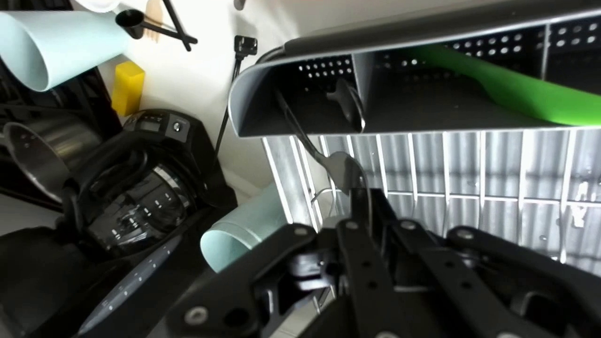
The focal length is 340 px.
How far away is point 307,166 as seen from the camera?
15.16 inches

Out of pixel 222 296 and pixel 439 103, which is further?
pixel 439 103

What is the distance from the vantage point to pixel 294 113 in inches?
10.76

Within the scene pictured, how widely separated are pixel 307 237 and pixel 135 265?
37.8 cm

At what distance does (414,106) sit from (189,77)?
0.338 meters

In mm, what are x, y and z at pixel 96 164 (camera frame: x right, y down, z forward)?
(-244, -9, 409)

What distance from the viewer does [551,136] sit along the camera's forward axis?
0.937 ft

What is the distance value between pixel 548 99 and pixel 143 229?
45.4 cm

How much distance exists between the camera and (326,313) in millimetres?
88

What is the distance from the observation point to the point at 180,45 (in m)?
0.446

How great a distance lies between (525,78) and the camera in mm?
192

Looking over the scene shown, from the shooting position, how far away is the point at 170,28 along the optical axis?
1.437ft

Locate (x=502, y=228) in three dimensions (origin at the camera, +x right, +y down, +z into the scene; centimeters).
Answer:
(19.8, 5.7, 34.1)

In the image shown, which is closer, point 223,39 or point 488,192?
point 488,192

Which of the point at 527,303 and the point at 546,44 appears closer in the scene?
the point at 527,303

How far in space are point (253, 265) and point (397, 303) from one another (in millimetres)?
44

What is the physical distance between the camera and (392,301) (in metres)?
0.080
